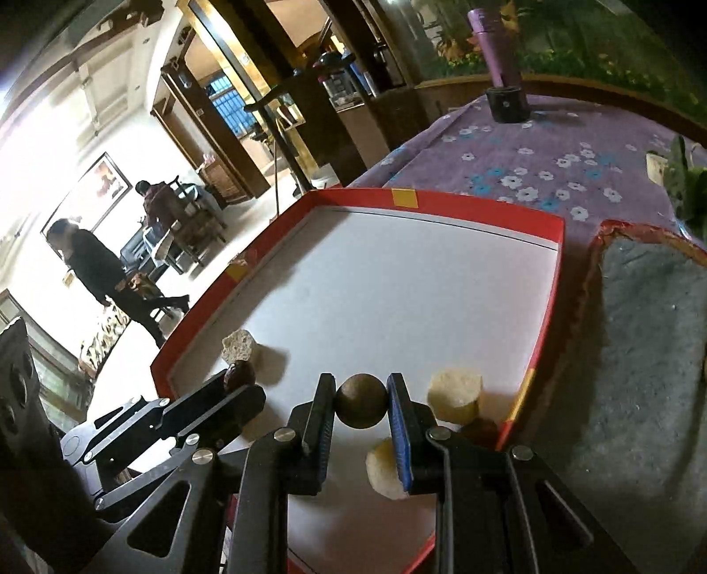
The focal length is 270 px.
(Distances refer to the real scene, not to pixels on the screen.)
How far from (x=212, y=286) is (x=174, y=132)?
4839 mm

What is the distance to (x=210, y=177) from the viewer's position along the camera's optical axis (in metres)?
3.33

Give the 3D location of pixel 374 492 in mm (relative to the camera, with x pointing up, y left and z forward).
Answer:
(-87, -9, 113)

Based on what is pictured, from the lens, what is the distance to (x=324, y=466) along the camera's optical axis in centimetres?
7.4

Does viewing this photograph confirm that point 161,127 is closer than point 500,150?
No

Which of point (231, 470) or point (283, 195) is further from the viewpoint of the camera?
point (283, 195)

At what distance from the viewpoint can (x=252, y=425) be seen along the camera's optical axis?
0.527ft

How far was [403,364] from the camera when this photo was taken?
15.0 centimetres

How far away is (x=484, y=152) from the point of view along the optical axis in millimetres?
278

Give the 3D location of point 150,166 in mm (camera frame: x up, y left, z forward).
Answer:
(2383, 3313, 2964)

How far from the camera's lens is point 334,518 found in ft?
0.36

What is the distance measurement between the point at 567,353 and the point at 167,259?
3.60m

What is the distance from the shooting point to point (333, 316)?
0.19m

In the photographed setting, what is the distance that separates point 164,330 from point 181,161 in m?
3.07

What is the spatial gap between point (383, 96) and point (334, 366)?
1475mm

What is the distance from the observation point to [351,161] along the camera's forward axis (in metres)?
0.94

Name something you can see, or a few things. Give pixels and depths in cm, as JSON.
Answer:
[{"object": "round brown fruit", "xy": [361, 401], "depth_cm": 10.7}]

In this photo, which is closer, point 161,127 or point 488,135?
point 488,135
